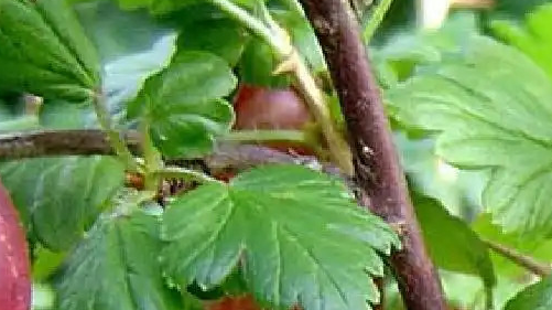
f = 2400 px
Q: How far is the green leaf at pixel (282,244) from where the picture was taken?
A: approximately 17.2 cm
